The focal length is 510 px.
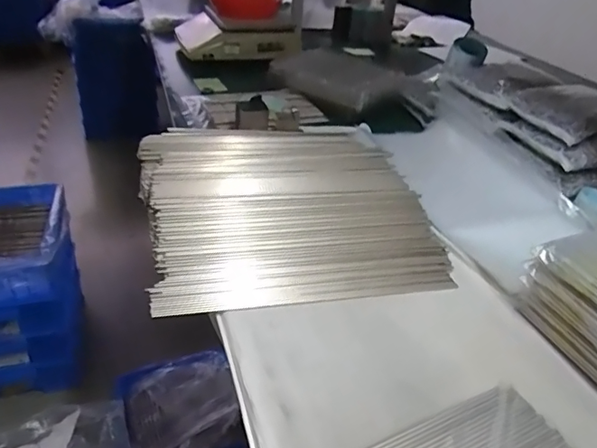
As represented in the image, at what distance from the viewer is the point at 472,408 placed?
0.47 m

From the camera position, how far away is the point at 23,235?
4.203ft

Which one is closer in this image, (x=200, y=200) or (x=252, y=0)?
(x=200, y=200)

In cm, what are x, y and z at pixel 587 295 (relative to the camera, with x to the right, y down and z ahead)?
(28.7, 7.1, 51.9)

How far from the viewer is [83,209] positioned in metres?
2.01

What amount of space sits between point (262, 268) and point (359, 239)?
146mm

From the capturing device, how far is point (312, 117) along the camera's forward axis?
106.4 centimetres

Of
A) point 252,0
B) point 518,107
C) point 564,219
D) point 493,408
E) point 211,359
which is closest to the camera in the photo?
point 493,408

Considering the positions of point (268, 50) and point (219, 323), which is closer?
point (219, 323)

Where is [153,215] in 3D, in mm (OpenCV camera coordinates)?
(-191, -11, 661)

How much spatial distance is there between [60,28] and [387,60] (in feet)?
4.23

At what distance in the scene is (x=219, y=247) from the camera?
654mm

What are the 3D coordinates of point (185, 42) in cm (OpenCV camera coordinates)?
(-30.3, -48.5, 135.5)

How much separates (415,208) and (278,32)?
2.488 ft

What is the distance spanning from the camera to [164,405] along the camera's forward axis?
1175 mm

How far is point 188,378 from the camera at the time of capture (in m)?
1.23

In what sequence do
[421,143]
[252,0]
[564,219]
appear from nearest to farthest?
1. [564,219]
2. [421,143]
3. [252,0]

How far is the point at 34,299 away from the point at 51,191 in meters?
0.35

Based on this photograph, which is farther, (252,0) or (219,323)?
(252,0)

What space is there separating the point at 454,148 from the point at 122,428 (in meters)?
0.86

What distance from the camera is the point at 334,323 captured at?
57.7cm

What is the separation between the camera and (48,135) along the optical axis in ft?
7.41

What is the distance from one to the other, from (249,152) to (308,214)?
0.669 ft
